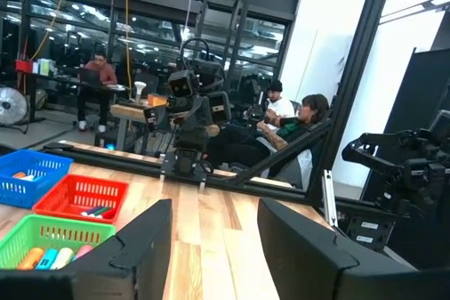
From where the picture was taken, the green basket @ <44, 231> is about 36.6 centimeters away.
Laterally, the marker @ <48, 259> lies away from the gripper tips by 18.4 centimeters to the left.
To center on the green basket @ <44, 231>, the arm must translate left.
In this image, the depth of the marker @ <48, 259> is roughly 34.7 centimeters.
